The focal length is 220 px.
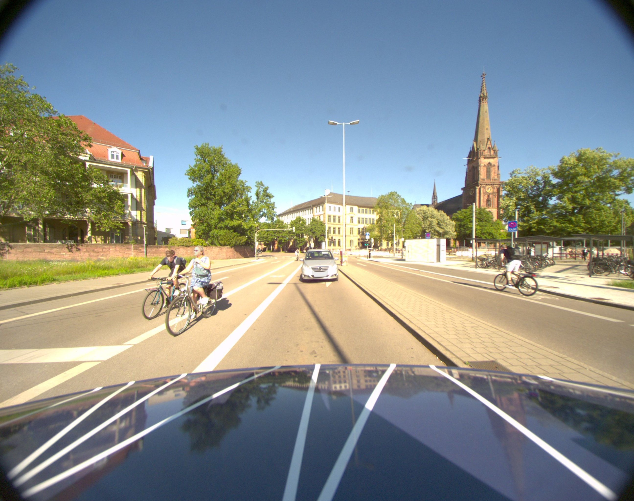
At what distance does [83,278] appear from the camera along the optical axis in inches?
474

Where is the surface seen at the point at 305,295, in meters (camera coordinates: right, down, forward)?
(-0.47, 1.58, 8.33)

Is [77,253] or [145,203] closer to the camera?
[77,253]

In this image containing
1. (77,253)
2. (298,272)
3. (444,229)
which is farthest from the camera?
(444,229)

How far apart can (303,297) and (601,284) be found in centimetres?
1523

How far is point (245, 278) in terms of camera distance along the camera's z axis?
542 inches

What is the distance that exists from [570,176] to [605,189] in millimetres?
6099

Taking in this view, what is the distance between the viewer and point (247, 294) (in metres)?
8.85

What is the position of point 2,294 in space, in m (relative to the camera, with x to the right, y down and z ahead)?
(-12.20, 1.59, 8.61)

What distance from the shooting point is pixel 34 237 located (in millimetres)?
29341

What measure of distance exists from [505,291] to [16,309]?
16.2m

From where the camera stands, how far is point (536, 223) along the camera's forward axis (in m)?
46.0

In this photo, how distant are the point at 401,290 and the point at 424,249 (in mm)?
20713

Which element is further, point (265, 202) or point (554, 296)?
point (265, 202)

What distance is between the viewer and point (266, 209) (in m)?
42.6

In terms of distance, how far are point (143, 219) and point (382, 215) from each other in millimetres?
64251

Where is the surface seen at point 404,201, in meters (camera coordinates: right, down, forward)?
(27.88, -16.46, 71.88)

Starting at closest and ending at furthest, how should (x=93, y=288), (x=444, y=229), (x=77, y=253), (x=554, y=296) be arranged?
(x=554, y=296)
(x=93, y=288)
(x=77, y=253)
(x=444, y=229)

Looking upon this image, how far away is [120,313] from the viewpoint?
6442mm

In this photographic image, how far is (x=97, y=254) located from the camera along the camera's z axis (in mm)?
25186

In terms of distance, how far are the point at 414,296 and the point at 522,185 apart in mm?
65792

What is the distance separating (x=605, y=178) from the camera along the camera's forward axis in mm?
39775

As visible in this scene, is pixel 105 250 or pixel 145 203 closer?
pixel 105 250
